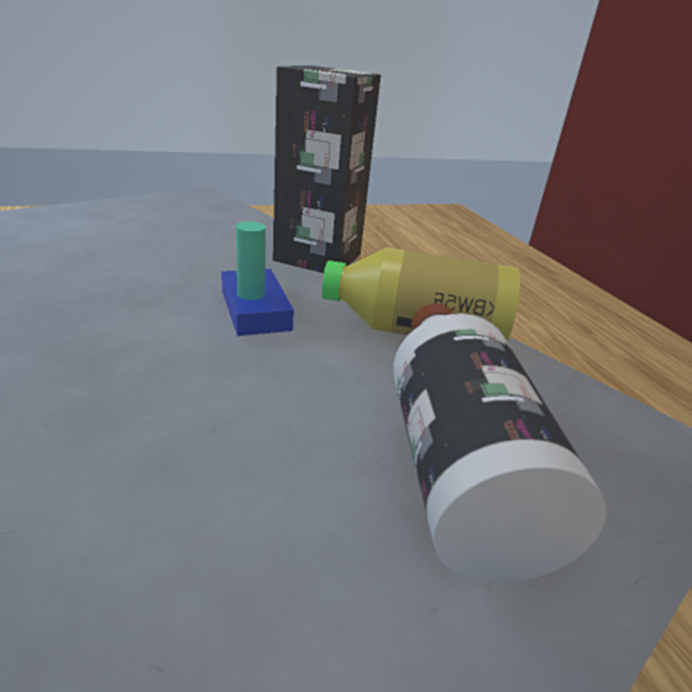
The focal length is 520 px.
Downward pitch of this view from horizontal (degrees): 31
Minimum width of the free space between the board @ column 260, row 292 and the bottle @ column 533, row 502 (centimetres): 9.1
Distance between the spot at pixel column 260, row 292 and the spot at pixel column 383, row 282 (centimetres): 9.5
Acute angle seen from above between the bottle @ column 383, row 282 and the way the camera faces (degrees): 83
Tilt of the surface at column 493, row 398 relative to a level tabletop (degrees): 10
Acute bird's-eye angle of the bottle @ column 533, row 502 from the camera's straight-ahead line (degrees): 7
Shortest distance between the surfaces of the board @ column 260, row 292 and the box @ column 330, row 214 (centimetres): 5.5
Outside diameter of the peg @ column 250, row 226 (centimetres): 2.1
